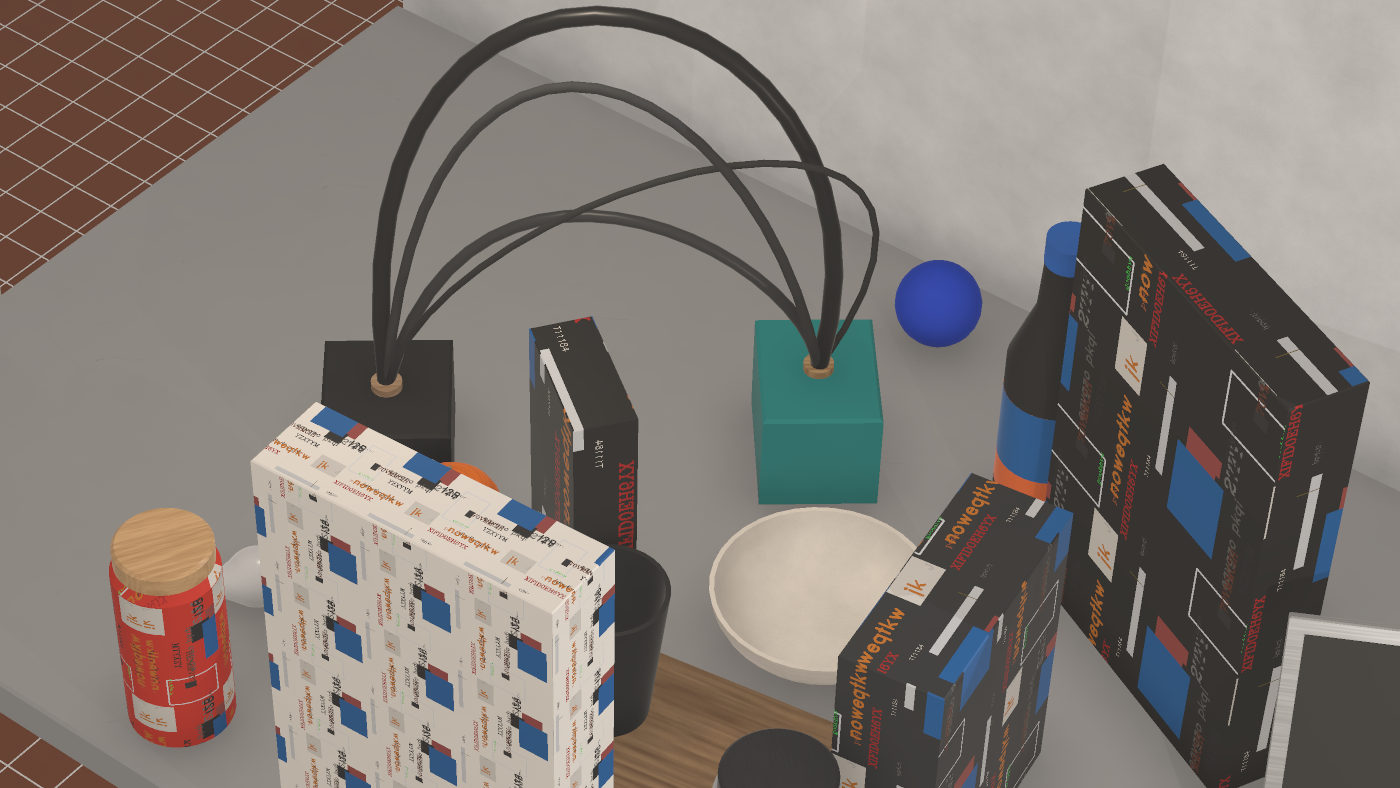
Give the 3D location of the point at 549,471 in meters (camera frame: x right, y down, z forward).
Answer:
(-0.087, 0.045, 1.987)

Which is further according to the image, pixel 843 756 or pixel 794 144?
pixel 794 144

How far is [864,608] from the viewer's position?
2061mm

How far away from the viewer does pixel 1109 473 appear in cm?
196.0

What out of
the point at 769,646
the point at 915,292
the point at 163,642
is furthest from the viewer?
the point at 915,292

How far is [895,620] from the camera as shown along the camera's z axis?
1.788 m

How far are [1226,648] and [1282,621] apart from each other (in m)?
0.036

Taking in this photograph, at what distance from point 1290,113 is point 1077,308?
0.224m

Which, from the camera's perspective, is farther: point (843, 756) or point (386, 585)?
point (843, 756)

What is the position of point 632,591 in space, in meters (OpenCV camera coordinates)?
(-0.039, 0.114, 1.977)

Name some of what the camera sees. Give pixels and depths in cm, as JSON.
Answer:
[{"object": "box", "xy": [957, 650], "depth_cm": 177.4}]

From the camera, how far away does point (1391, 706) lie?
183.0 cm

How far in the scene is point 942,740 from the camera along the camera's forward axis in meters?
1.774

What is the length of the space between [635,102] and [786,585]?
335mm

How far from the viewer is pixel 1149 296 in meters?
1.853

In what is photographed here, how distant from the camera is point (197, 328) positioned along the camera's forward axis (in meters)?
2.236

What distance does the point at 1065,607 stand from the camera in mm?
2067

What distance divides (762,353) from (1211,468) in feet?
1.211
